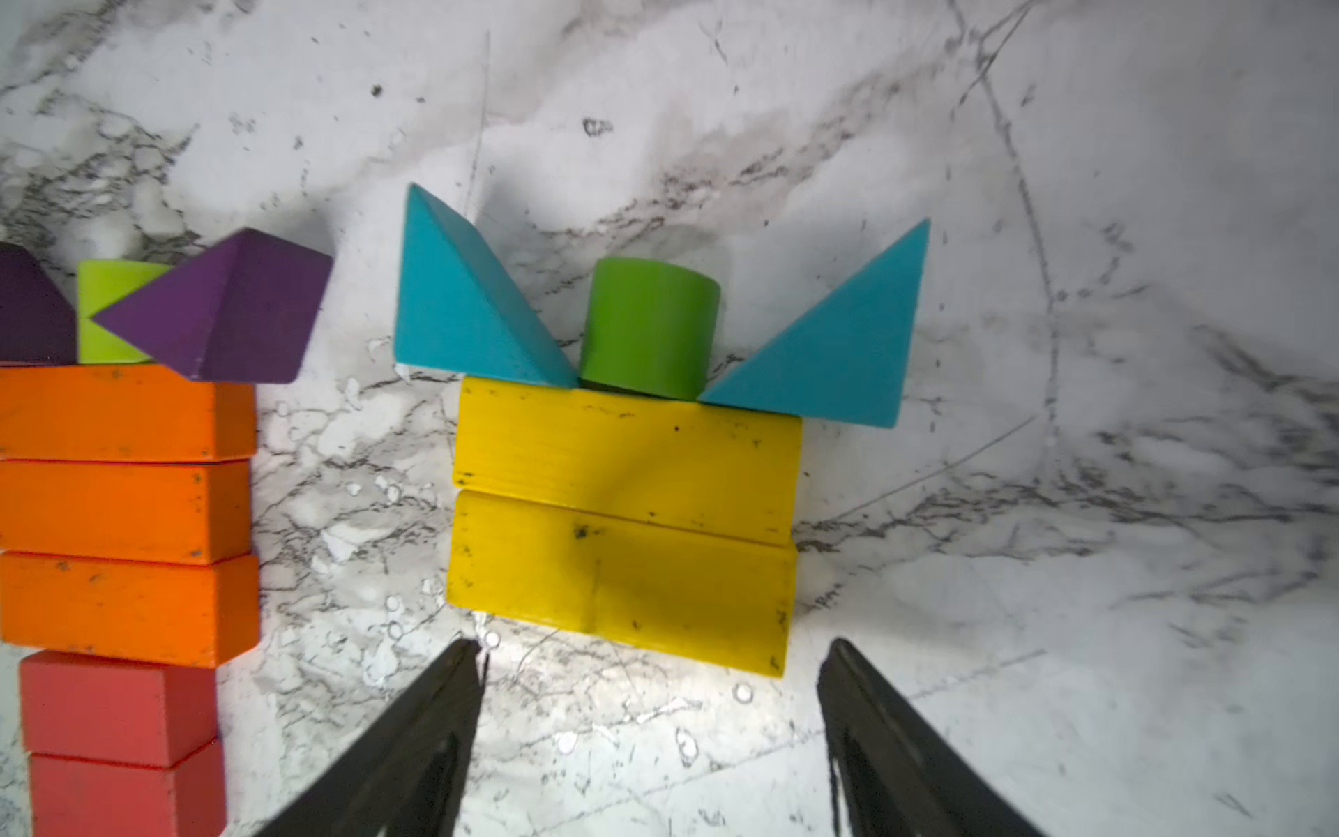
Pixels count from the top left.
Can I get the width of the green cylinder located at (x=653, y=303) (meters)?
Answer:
0.033 m
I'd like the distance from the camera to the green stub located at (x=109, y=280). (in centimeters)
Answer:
14.5 cm
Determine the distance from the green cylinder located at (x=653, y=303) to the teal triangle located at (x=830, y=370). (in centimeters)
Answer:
4.4 cm
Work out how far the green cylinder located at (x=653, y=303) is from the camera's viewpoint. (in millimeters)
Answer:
116 mm
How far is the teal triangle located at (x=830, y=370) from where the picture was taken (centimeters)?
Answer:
9.6 cm
